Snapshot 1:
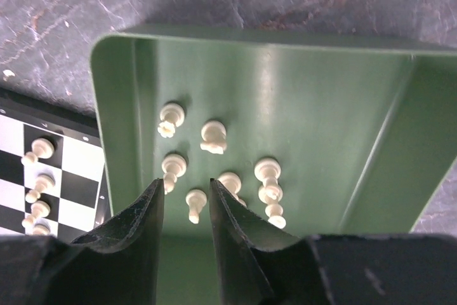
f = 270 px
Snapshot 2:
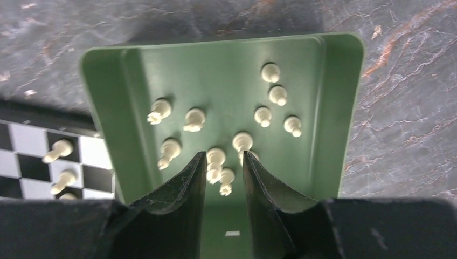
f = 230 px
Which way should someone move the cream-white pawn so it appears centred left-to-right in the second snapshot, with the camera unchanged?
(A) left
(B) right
(B) right
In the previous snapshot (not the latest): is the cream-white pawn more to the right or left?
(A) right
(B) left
(B) left
